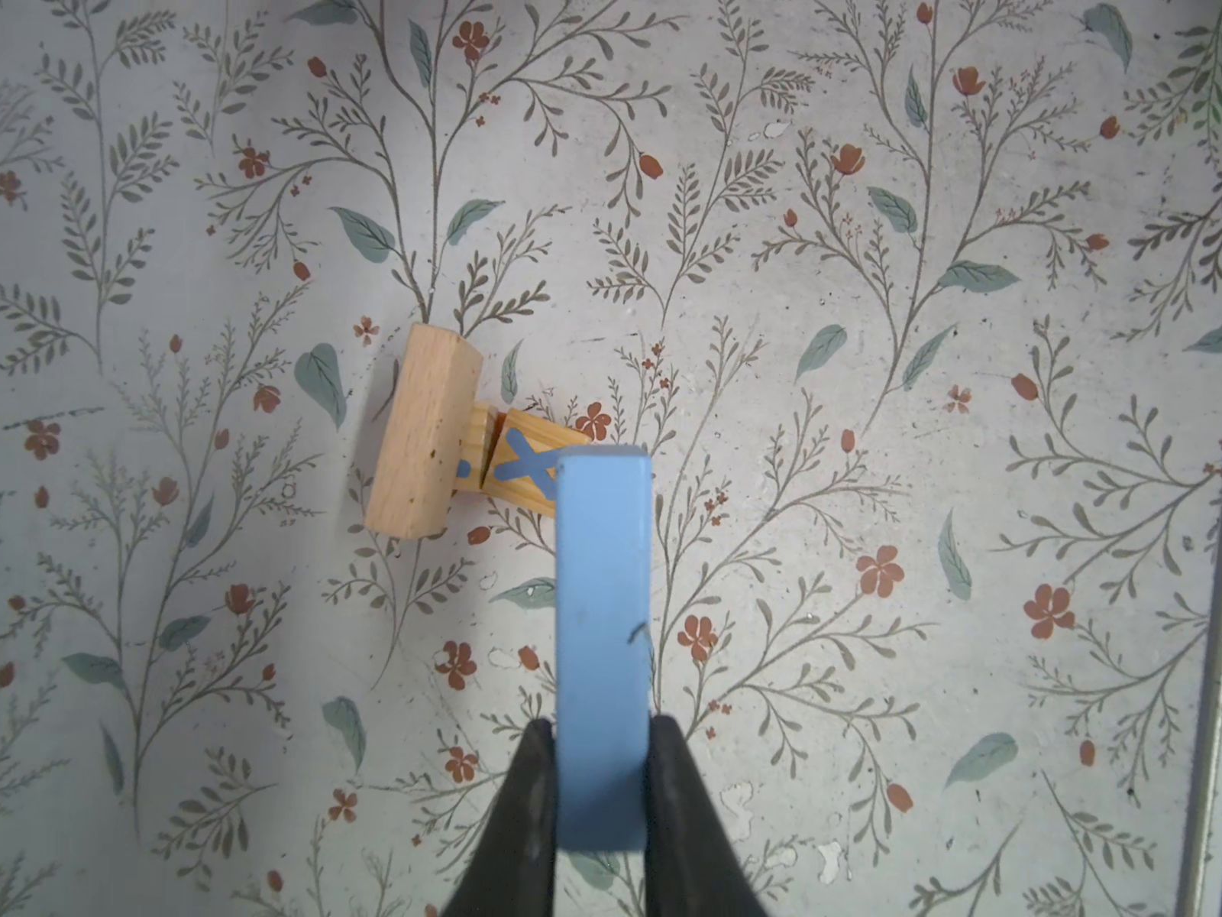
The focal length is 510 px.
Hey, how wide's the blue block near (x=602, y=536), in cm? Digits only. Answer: 1.5
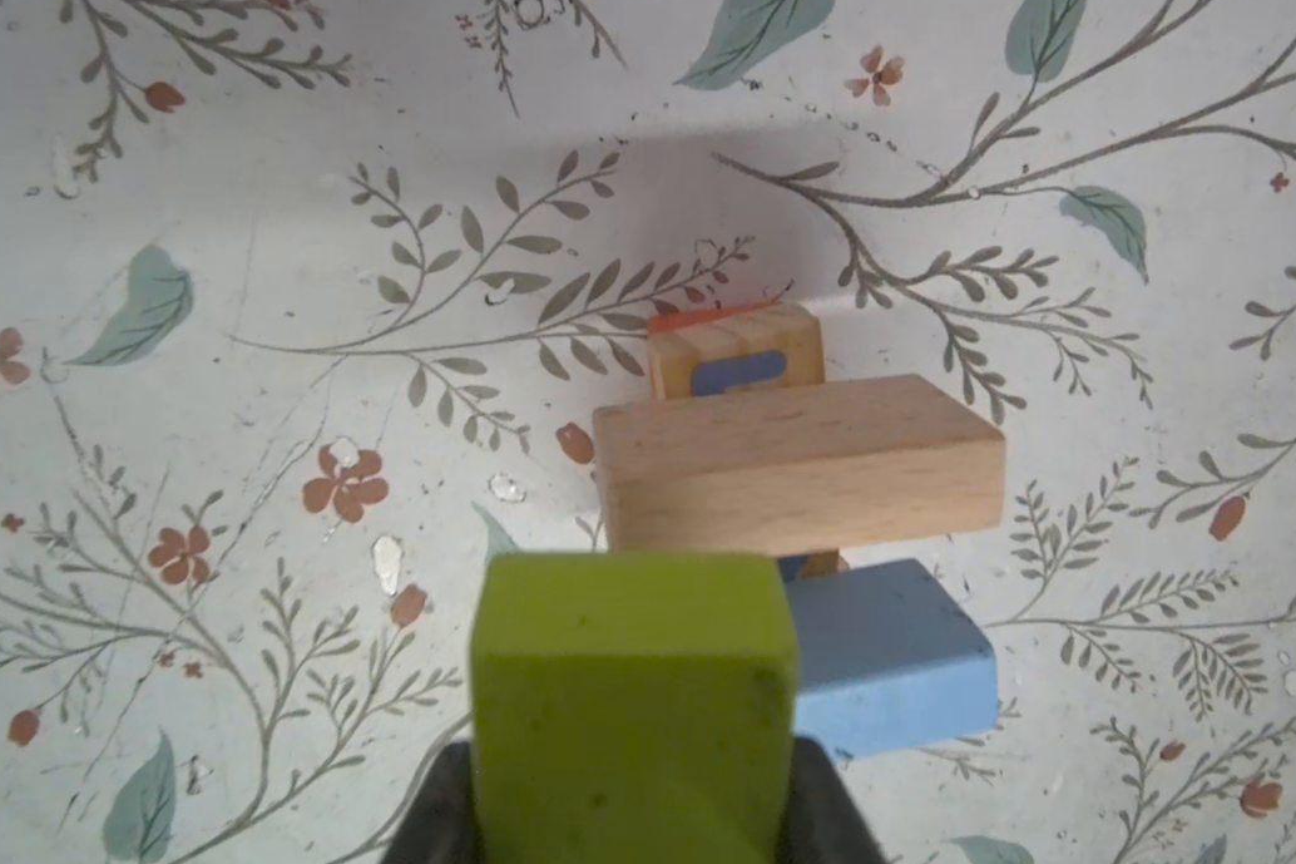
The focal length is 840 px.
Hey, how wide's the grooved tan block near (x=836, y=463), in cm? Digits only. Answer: 2.6
